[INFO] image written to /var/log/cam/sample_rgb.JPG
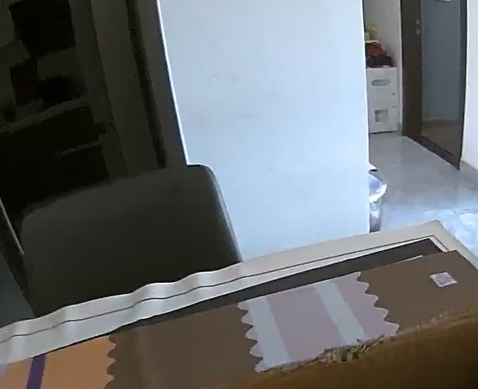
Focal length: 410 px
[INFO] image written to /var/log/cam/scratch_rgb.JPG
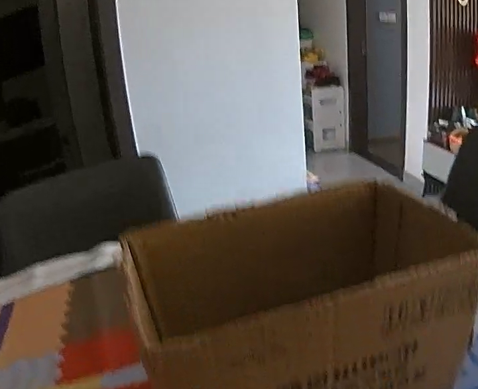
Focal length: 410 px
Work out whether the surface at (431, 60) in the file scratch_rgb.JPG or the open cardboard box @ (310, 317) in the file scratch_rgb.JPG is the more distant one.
surface at (431, 60) in the file scratch_rgb.JPG
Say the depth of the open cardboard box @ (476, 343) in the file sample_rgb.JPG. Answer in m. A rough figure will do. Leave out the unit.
0.2
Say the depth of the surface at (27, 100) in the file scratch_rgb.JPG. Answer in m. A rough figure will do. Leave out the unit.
3.2
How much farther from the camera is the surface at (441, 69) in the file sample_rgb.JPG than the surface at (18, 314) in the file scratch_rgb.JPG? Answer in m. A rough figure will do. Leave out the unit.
2.5
